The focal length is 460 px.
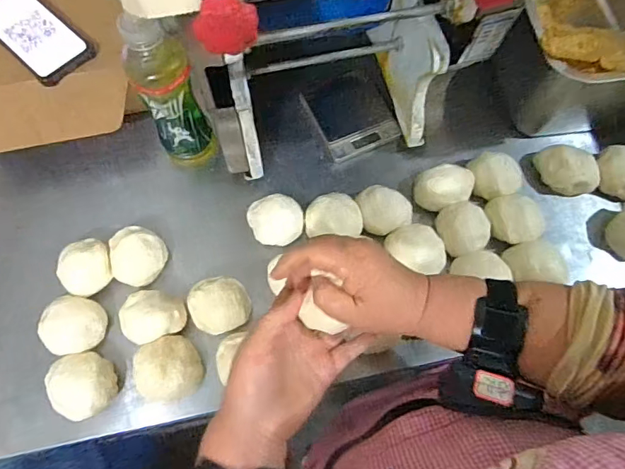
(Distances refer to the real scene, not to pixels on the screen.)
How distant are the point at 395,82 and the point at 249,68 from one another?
0.198m

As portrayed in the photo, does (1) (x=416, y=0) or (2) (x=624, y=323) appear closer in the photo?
(2) (x=624, y=323)

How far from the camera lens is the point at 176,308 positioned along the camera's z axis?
53.7 centimetres

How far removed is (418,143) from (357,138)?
8.3 cm

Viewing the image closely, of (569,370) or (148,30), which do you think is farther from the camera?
(148,30)

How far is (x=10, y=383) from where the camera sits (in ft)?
1.768

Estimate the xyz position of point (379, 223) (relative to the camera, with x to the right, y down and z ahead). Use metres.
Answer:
(0.084, -0.014, 0.585)

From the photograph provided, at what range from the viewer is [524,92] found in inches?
24.11

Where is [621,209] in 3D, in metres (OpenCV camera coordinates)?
(0.400, -0.033, 0.602)

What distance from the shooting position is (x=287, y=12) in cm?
54.3

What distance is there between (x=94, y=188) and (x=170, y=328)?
0.237 meters

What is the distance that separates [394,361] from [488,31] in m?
0.372

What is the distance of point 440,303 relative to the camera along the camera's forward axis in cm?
35.7

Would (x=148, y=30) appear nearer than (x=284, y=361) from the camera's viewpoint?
No

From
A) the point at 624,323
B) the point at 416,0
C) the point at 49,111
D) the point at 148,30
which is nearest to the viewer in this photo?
the point at 624,323

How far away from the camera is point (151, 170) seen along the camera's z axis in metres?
0.646

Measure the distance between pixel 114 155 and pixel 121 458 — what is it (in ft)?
2.030

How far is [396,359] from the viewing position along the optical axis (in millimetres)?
556

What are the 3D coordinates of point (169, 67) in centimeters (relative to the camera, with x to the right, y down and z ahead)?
(-15.2, -17.7, 49.2)

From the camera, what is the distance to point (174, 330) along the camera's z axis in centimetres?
53.1

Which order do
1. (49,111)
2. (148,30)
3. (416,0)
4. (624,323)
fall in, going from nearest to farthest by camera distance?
(624,323) < (148,30) < (416,0) < (49,111)

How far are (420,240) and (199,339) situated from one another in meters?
0.293

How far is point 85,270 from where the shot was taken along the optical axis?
21.76 inches
